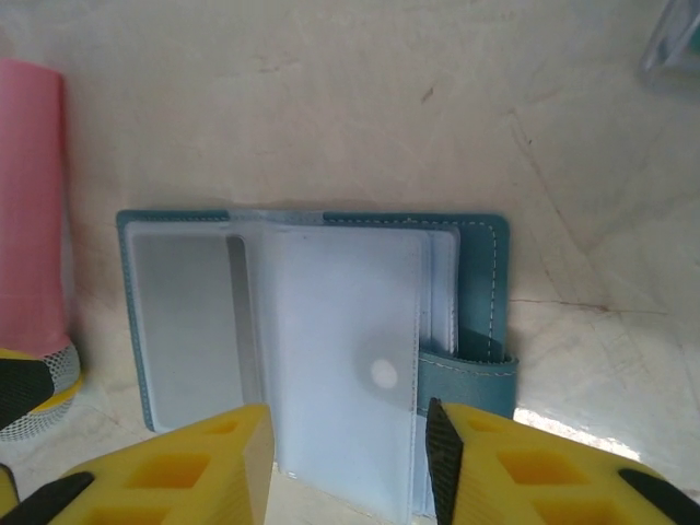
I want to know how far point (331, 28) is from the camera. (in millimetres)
~132 millimetres
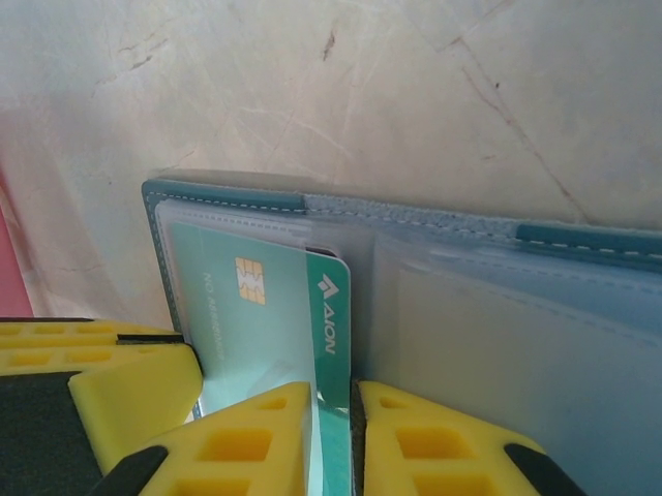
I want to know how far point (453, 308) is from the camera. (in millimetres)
~76 millimetres
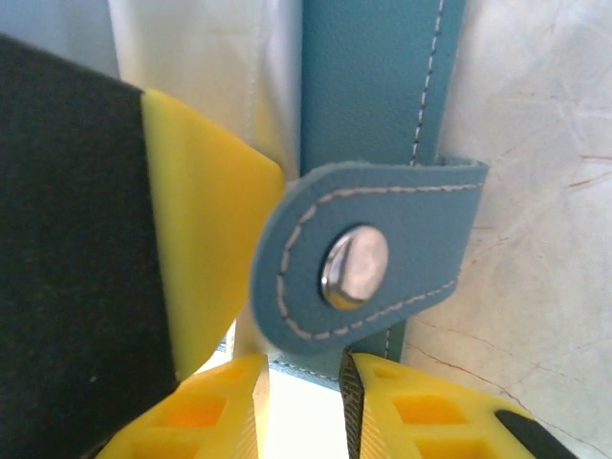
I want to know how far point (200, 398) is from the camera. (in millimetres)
~69 millimetres
